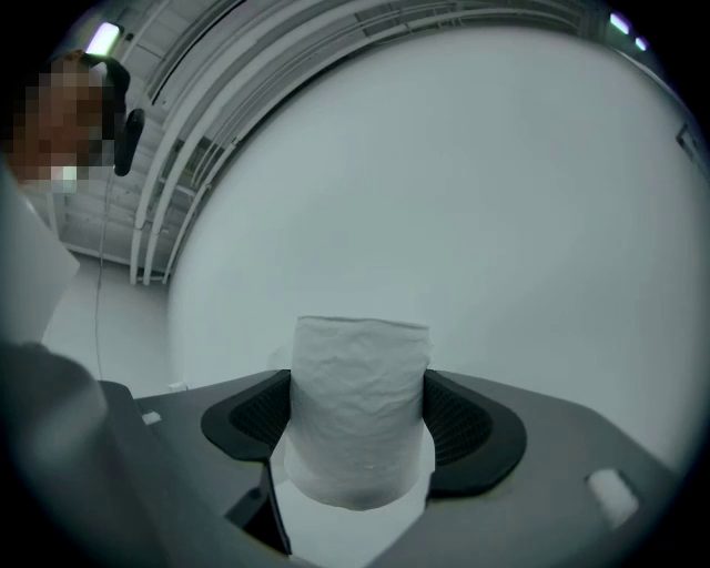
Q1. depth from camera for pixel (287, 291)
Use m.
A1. 0.305

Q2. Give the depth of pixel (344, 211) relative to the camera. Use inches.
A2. 10.6

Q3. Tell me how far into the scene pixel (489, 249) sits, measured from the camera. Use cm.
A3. 16.4

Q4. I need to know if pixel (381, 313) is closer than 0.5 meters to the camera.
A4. yes

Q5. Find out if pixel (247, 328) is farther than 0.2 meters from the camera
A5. yes

